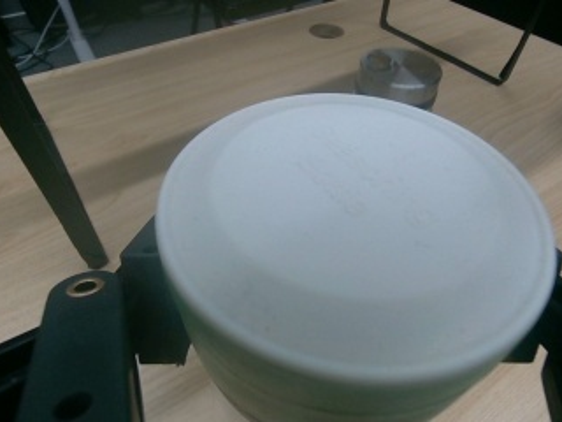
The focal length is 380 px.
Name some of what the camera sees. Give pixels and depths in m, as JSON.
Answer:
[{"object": "white-lidded jar", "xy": [355, 255], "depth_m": 0.069}]

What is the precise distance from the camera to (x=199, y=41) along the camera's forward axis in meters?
0.503

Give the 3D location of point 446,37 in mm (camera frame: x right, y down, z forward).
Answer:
(225, -235, 507)

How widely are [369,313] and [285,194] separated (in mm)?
30

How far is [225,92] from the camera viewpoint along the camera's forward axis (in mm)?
434

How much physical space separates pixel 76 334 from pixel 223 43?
49.9 centimetres

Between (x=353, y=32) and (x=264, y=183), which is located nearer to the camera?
(x=264, y=183)

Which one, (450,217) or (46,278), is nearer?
(450,217)

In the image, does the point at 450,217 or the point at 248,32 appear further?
the point at 248,32

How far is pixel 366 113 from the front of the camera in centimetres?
9.9

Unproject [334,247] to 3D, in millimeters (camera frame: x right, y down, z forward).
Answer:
(10, 7, 70)

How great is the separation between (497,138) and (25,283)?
44.1 centimetres

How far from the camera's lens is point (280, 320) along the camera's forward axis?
6.0cm

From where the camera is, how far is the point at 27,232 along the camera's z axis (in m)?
0.315

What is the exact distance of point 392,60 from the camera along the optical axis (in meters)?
0.263

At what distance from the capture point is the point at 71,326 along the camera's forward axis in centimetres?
6.6

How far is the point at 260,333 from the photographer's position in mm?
59

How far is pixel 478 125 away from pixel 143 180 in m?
0.341
